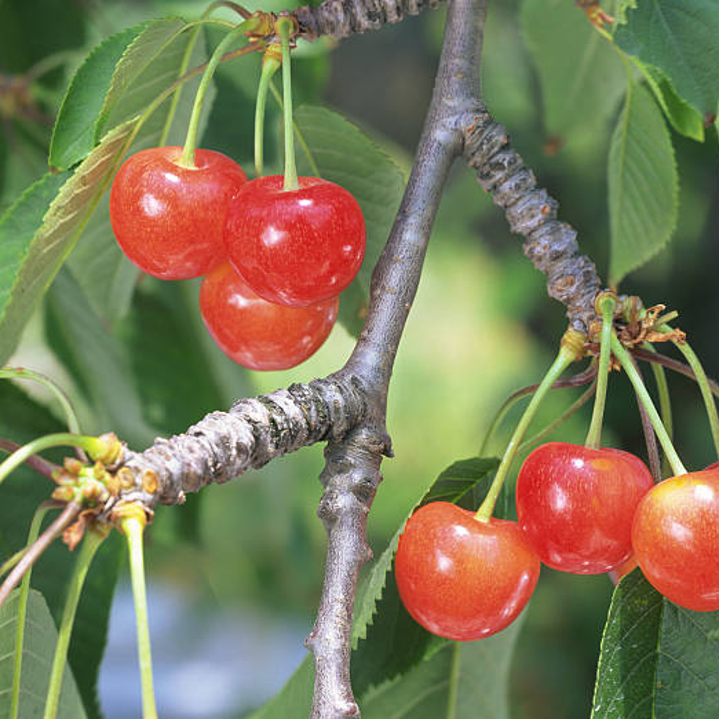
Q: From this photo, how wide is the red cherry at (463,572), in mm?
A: 24
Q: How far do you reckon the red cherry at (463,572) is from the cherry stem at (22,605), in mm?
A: 72
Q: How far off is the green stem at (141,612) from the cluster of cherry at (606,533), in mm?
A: 78
